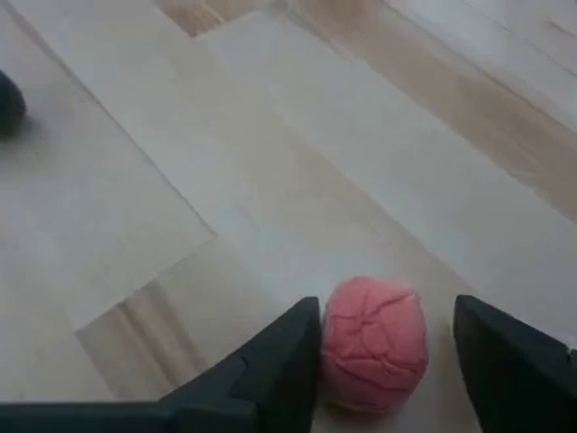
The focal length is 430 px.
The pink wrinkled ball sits 9.1 centimeters from the camera.
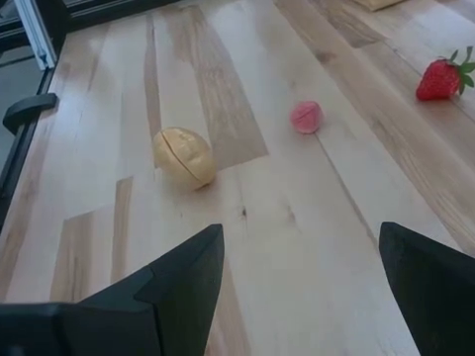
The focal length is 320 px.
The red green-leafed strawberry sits 26.6 centimeters from the camera.
